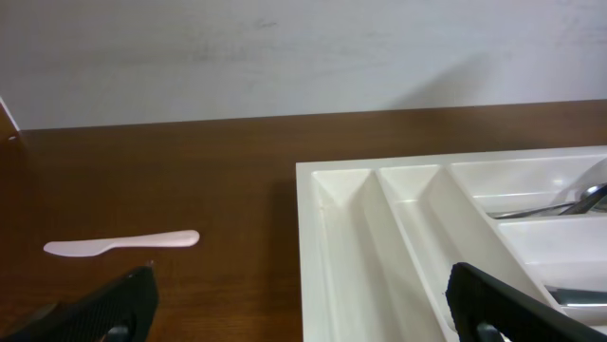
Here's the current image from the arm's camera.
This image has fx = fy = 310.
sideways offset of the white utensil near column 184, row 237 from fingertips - Left by 13 cm
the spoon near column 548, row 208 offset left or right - Right by 29 cm
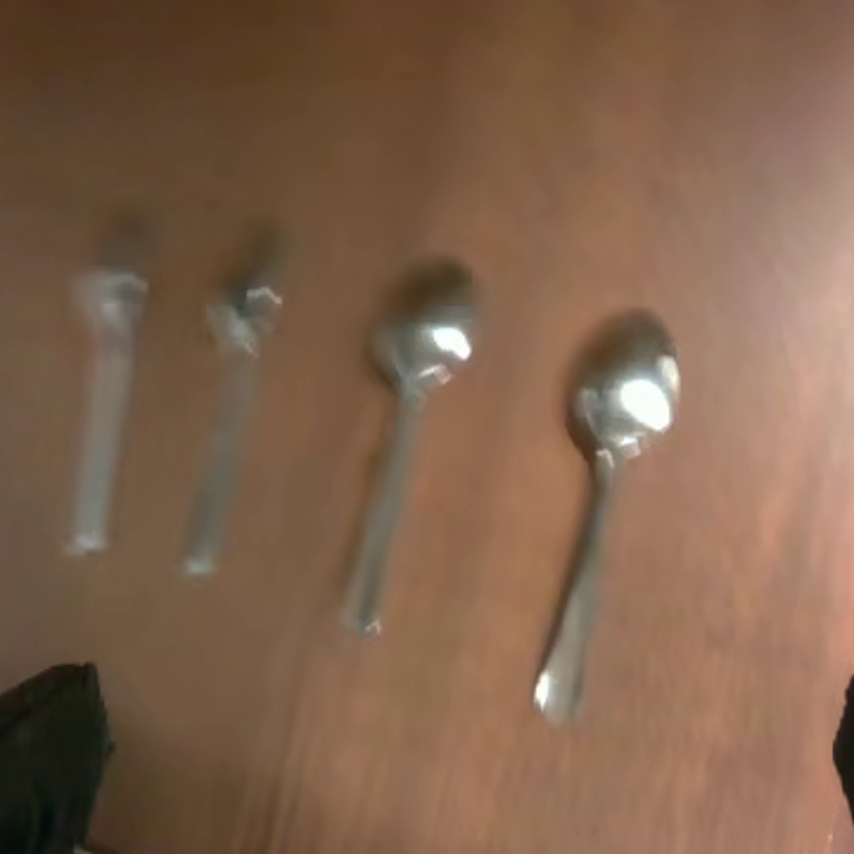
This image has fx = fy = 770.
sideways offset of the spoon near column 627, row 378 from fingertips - Right by 7 cm
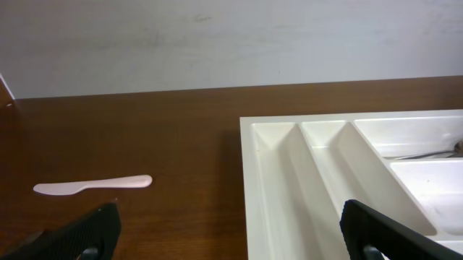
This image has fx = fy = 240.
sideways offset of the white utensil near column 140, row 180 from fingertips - Left by 13 cm
